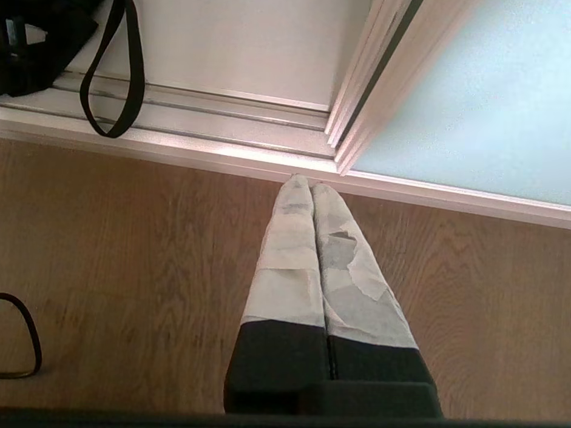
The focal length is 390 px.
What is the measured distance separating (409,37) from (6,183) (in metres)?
0.657

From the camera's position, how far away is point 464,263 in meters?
0.674

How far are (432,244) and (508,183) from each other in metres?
0.181

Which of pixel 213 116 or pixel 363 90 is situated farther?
pixel 213 116

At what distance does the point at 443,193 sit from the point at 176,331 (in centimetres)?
48.0

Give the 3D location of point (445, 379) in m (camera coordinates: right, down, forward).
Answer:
(0.261, 0.271, 0.633)

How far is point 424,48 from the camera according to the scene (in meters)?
0.265

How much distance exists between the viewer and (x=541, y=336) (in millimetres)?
659

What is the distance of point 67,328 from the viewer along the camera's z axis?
0.596 m

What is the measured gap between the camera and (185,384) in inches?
23.59

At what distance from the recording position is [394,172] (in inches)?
21.85

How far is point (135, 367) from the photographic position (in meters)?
0.597

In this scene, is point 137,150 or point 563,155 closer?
point 563,155

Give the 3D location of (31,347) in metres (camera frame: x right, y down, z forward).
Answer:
(-0.401, 0.212, 0.587)

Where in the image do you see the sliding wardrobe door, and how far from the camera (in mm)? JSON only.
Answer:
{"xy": [519, 103], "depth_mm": 317}

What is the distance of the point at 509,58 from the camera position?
26.2cm

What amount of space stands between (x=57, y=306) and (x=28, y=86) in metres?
0.340

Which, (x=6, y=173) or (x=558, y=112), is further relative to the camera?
(x=6, y=173)
